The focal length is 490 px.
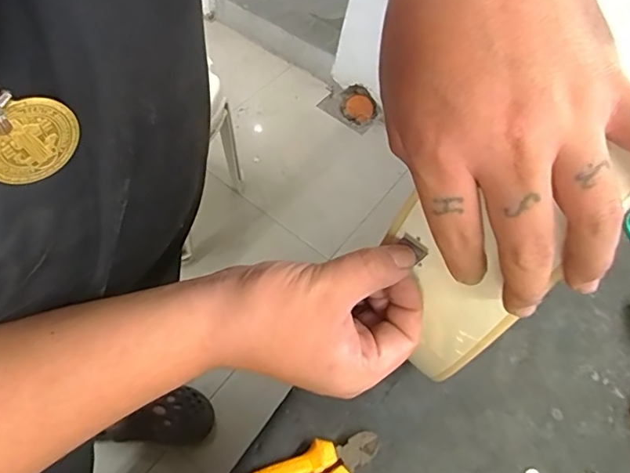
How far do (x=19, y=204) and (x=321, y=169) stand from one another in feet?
4.68

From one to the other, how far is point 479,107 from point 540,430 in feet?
1.39

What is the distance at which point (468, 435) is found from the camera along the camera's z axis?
1.655 ft

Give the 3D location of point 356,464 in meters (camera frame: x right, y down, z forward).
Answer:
(0.034, 0.193, 0.460)

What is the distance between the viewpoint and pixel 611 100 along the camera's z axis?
0.656 feet

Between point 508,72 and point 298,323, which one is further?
point 298,323

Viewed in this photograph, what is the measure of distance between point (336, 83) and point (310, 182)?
0.43 metres

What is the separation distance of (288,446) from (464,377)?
19.0 centimetres

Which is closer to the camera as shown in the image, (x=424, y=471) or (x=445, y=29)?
(x=445, y=29)

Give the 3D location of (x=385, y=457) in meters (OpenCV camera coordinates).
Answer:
(0.062, 0.198, 0.488)

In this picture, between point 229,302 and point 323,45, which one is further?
point 323,45

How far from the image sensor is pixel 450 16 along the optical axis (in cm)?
19.3

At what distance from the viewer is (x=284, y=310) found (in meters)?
0.28

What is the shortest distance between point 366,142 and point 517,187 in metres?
1.51

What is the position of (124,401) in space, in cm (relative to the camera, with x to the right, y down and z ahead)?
(-9.9, 8.3, 26.2)

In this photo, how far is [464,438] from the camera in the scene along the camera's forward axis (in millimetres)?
503

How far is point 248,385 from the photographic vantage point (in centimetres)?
123.3

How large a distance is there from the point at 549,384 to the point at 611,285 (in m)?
0.17

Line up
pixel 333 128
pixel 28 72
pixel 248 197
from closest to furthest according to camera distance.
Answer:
pixel 28 72 < pixel 248 197 < pixel 333 128

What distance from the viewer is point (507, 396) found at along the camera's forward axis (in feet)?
1.73

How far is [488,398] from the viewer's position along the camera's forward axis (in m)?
0.52

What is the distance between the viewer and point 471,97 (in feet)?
0.64

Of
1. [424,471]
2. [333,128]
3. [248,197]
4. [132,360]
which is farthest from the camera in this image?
[333,128]
